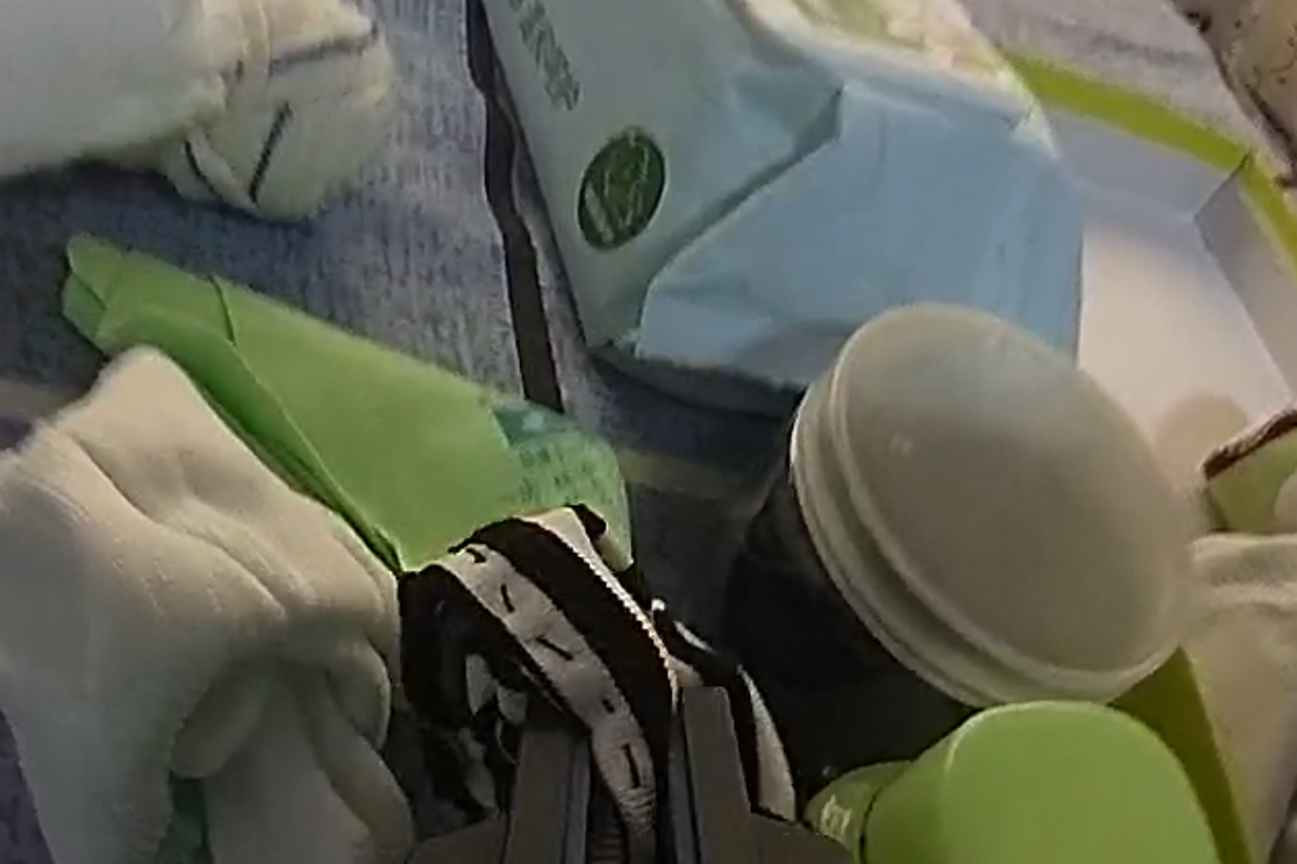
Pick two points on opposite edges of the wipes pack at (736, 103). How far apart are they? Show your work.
Real size ≈ 10.0 cm
Edge pixels: (525, 139), (1001, 59)
Size in the image = √((1001 - 525)² + (139 - 59)²) = 483 px
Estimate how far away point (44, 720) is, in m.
0.133
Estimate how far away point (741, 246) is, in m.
0.215
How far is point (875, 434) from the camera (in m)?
0.179
